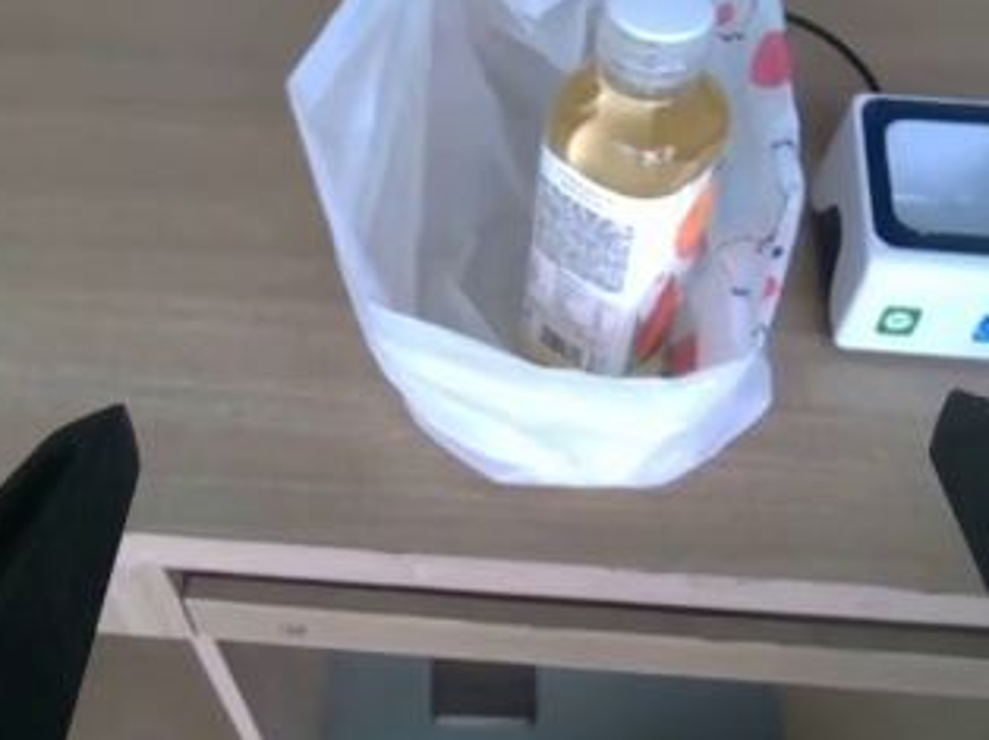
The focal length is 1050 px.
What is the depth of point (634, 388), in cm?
37.1
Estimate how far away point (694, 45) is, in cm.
33.6
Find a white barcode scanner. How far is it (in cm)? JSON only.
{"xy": [949, 266], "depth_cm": 44.4}
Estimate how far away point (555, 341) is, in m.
0.451
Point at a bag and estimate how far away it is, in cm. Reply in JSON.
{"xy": [451, 45], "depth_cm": 53.4}
